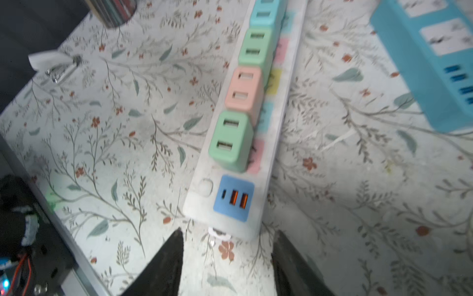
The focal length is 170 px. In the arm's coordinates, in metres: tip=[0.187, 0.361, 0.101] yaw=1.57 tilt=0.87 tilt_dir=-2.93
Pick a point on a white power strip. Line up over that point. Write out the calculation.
White power strip: pixel (209, 173)
Going straight down, the gripper lands at: (242, 229)
Gap right in the picture ≈ -0.032 m
Gap up in the picture ≈ 0.049 m
Picture right, in the arm's axes = (cos(yaw), sin(yaw)) = (cos(1.57), sin(1.57)) = (0.001, 1.000)
Picture up, in the arm's axes = (-sin(yaw), cos(yaw)) = (-1.000, 0.001)
Move = gap right · picture right + gap up · picture up = -0.032 · (0.001, 1.000) + 0.049 · (-1.000, 0.001) = (-0.049, -0.032) m
New position = tip + move = (0.187, 0.361) + (-0.049, -0.032) = (0.138, 0.329) m
Length of the move = √((-0.049)² + (-0.032)²) = 0.059 m
Lined up to begin with (within 0.02 m)? 0.059 ≥ 0.02, so no
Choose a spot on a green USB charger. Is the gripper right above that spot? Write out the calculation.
Green USB charger: pixel (232, 138)
Going straight down, the gripper lands at: (242, 229)
Gap right in the picture ≈ 0.001 m
Gap up in the picture ≈ 0.064 m
Picture right, in the arm's axes = (cos(yaw), sin(yaw)) = (cos(1.57), sin(1.57)) = (0.001, 1.000)
Picture up, in the arm's axes = (-sin(yaw), cos(yaw)) = (-1.000, 0.001)
Move = gap right · picture right + gap up · picture up = 0.001 · (0.001, 1.000) + 0.064 · (-1.000, 0.001) = (-0.064, 0.001) m
New position = tip + move = (0.187, 0.361) + (-0.064, 0.001) = (0.123, 0.362) m
Length of the move = √((-0.064)² + 0.001²) = 0.064 m
Lined up (within 0.02 m)? 0.064 ≥ 0.02, so no
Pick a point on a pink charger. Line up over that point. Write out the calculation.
Pink charger: pixel (244, 99)
Going straight down, the gripper lands at: (242, 229)
Gap right in the picture ≈ 0.012 m
Gap up in the picture ≈ 0.096 m
Picture right, in the arm's axes = (cos(yaw), sin(yaw)) = (cos(1.57), sin(1.57)) = (0.001, 1.000)
Picture up, in the arm's axes = (-sin(yaw), cos(yaw)) = (-1.000, 0.001)
Move = gap right · picture right + gap up · picture up = 0.012 · (0.001, 1.000) + 0.096 · (-1.000, 0.001) = (-0.096, 0.012) m
New position = tip + move = (0.187, 0.361) + (-0.096, 0.012) = (0.091, 0.373) m
Length of the move = √((-0.096)² + 0.012²) = 0.097 m
Lined up to begin with (within 0.02 m)? 0.097 ≥ 0.02, so no
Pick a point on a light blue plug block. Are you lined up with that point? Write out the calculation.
Light blue plug block: pixel (417, 58)
Going straight down, the gripper lands at: (242, 229)
Gap right in the picture ≈ 0.183 m
Gap up in the picture ≈ 0.147 m
Picture right, in the arm's axes = (cos(yaw), sin(yaw)) = (cos(1.57), sin(1.57)) = (0.001, 1.000)
Picture up, in the arm's axes = (-sin(yaw), cos(yaw)) = (-1.000, 0.001)
Move = gap right · picture right + gap up · picture up = 0.183 · (0.001, 1.000) + 0.147 · (-1.000, 0.001) = (-0.147, 0.183) m
New position = tip + move = (0.187, 0.361) + (-0.147, 0.183) = (0.040, 0.544) m
Length of the move = √((-0.147)² + 0.183²) = 0.235 m
Lined up (within 0.02 m)? 0.235 ≥ 0.02, so no
